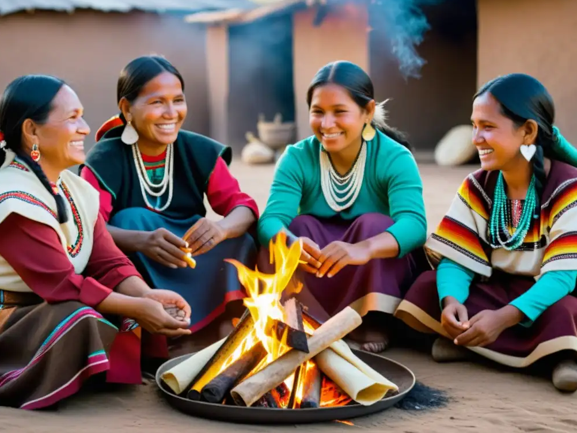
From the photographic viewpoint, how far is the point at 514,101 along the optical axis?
3624mm

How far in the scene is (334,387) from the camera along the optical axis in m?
3.19

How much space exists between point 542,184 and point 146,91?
6.48ft

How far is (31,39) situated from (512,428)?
13.4 m

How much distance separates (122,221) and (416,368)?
1618mm

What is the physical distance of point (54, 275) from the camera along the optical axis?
308cm

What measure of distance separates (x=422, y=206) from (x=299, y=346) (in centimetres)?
145

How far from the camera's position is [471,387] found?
11.3 feet

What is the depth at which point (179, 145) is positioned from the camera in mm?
4257

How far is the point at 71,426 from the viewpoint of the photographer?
280 cm

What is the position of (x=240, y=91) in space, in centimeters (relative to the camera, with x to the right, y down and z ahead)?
(-95, -246, 1582)

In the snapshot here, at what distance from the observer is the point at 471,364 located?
3.80 meters

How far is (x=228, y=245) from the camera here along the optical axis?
419 centimetres

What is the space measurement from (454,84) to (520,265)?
36.4 ft

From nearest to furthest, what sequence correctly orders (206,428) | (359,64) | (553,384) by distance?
1. (206,428)
2. (553,384)
3. (359,64)

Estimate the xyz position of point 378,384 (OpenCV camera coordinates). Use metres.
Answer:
(0.34, 0.63, 3.03)

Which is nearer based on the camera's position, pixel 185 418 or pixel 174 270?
pixel 185 418

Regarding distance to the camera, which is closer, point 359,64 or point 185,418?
point 185,418

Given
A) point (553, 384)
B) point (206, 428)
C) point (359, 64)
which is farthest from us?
point (359, 64)

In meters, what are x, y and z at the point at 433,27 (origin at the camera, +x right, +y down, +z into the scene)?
(2.53, -3.28, 13.99)

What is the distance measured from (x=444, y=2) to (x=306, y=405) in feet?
37.5

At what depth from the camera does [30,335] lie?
10.2 feet

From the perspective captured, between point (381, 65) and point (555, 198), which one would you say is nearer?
point (555, 198)
